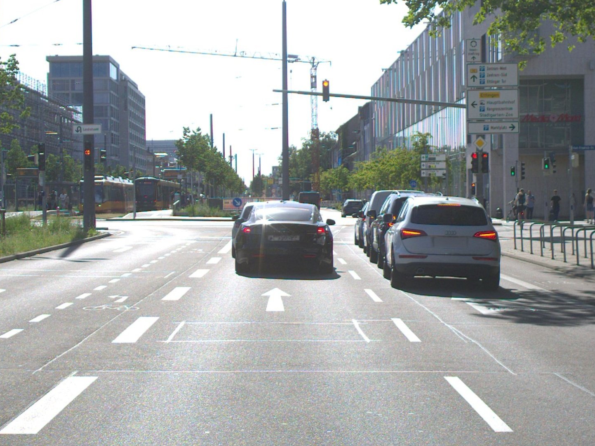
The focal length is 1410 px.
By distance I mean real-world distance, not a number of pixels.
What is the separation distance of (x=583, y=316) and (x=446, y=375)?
749 centimetres

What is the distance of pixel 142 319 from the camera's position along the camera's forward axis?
17.7m

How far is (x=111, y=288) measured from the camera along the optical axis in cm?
2331

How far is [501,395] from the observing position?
1108cm

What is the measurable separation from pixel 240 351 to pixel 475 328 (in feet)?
13.3

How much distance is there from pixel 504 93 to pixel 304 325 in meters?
39.7

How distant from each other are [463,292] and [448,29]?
10.5 m

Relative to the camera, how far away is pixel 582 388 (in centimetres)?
1159

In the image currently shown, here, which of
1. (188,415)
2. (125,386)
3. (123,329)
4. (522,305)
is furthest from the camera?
(522,305)

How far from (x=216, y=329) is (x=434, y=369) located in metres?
4.40

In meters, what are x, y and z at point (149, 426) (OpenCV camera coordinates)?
(-1.00, 1.36, 9.51)

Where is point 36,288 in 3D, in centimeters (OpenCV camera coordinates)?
(-430, 108, 2327)

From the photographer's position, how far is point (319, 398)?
11.0 meters

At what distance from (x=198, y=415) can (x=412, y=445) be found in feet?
5.90

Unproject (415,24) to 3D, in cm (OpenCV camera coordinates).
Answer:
(274, -460, 3297)

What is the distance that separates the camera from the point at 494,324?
17810mm

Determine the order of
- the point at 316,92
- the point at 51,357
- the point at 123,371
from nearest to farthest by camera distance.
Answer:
the point at 123,371
the point at 51,357
the point at 316,92

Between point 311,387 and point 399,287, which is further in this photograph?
point 399,287

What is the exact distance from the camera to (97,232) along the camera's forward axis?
156ft

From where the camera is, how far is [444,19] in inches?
1309

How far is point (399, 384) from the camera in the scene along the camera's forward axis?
38.5ft

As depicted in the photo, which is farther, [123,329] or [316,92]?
[316,92]

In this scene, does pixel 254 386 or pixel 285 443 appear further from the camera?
pixel 254 386
